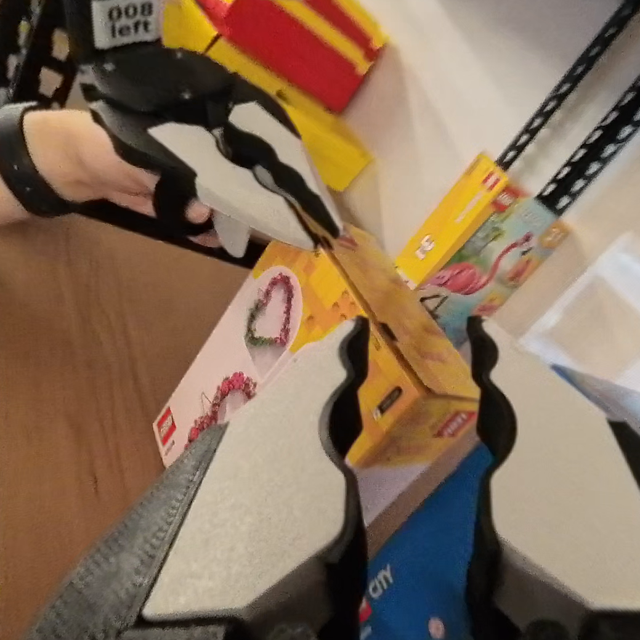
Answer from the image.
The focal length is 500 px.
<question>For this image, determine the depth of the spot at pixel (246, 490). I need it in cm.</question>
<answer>I'd say 8.3 cm.</answer>
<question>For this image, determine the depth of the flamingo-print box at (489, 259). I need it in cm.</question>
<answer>I'd say 64.9 cm.</answer>
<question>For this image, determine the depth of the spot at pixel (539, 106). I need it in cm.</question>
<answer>I'd say 73.9 cm.</answer>
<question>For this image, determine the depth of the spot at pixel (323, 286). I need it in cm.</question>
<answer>I'd say 25.2 cm.</answer>
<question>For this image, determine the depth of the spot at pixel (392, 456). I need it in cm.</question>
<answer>I'd say 22.5 cm.</answer>
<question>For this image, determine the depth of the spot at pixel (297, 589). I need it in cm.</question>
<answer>I'd say 6.7 cm.</answer>
